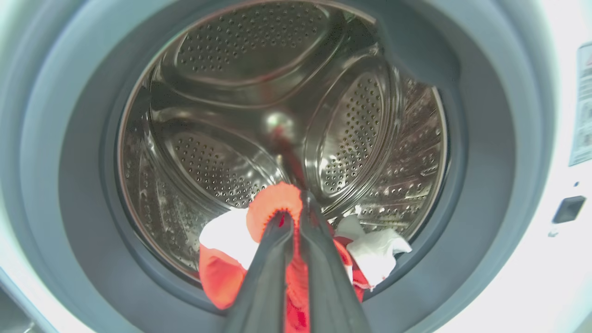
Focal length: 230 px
Camera distance of pixel (144,236)? [cm] Tell me briefly.
Approximately 21.8 centimeters.
I'd like the distance from the camera to pixel (448,236). [cm] Tell me briefly.
That's 20.6 centimeters.
For pixel (425,256) and pixel (475,160), which is farther from the camera? Tell me briefly.
That would be pixel (425,256).
